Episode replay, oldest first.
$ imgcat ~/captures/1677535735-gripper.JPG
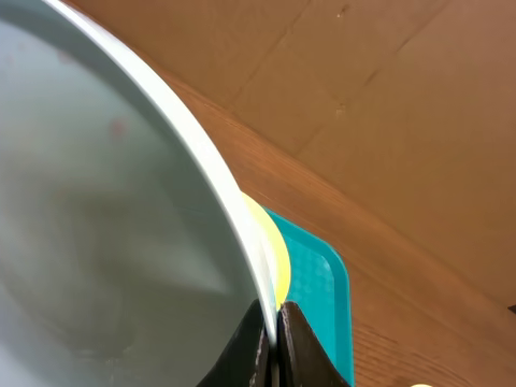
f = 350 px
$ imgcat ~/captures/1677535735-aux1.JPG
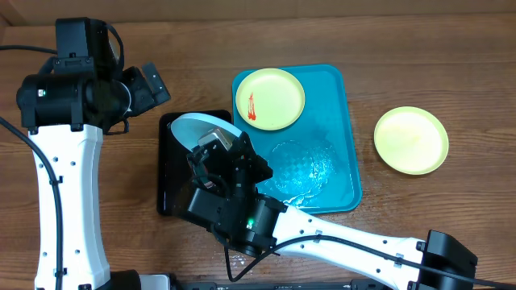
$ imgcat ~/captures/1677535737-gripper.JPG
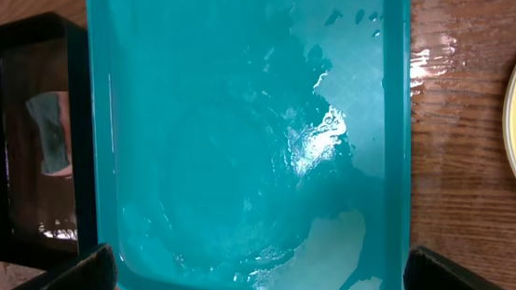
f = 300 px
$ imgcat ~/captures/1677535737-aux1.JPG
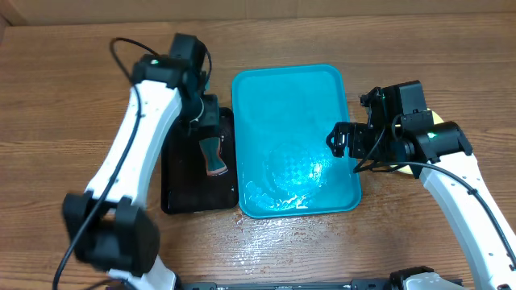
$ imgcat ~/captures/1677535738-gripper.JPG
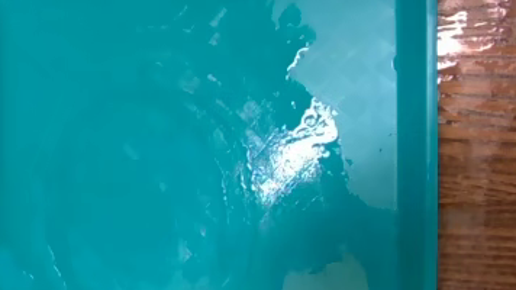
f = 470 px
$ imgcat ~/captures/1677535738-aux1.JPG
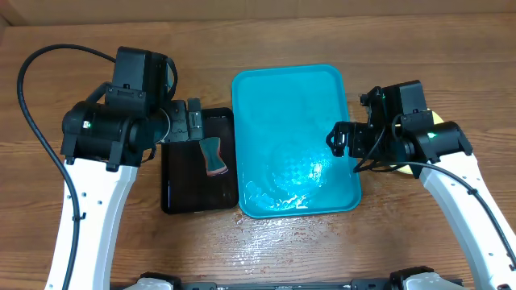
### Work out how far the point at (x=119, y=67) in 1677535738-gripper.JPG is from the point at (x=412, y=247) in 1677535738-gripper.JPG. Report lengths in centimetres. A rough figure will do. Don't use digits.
Nineteen centimetres

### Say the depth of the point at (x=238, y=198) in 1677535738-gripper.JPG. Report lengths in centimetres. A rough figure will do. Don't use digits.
Twenty-six centimetres

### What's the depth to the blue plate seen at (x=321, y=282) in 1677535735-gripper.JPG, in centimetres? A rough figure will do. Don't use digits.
Forty-nine centimetres

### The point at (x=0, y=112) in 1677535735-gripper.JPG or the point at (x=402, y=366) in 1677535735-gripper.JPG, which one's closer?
The point at (x=0, y=112) in 1677535735-gripper.JPG

